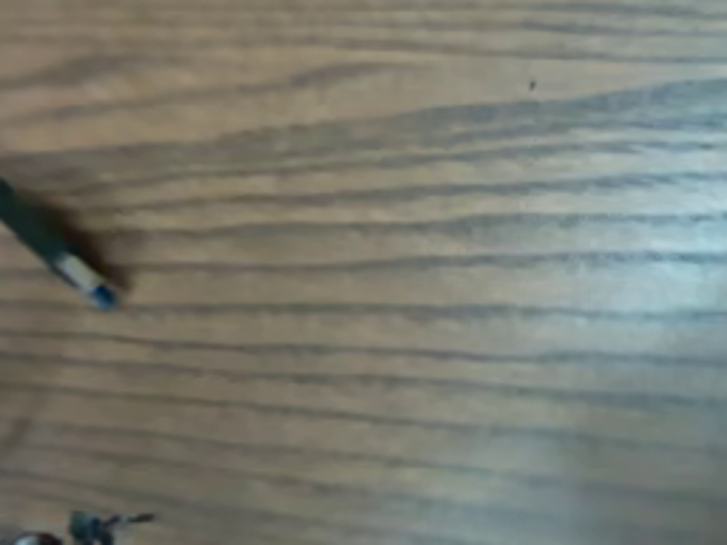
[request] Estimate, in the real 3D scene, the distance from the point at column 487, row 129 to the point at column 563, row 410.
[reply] 6.4 centimetres
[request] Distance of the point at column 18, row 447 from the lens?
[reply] 26.3 centimetres
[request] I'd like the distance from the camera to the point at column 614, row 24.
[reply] 19.2 centimetres
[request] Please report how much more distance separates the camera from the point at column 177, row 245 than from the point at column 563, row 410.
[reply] 4.7 centimetres
